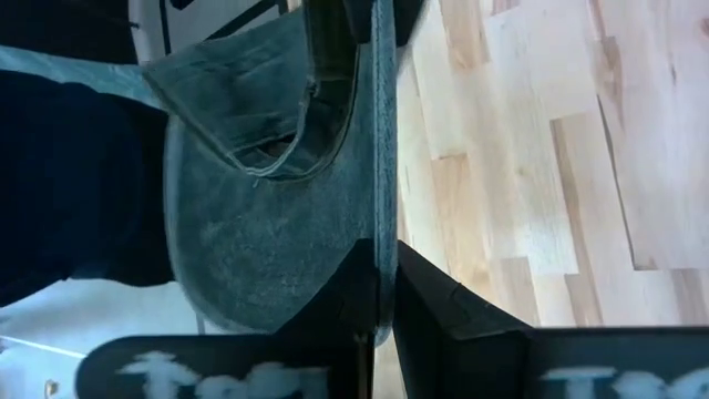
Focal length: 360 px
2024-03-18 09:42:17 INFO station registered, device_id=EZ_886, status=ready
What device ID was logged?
EZ_886
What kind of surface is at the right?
a light wooden surface
Tell me the distance between the point located at [255, 188] and the point at [517, 206]. Use cm.
Approx. 30.6 centimeters
how far is it the point at [432, 24] to the point at [448, 162]
Use cm.
Approx. 16.8 centimeters
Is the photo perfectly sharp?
no, it's somewhat blurry
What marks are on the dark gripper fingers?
white handwritten-looking lettering
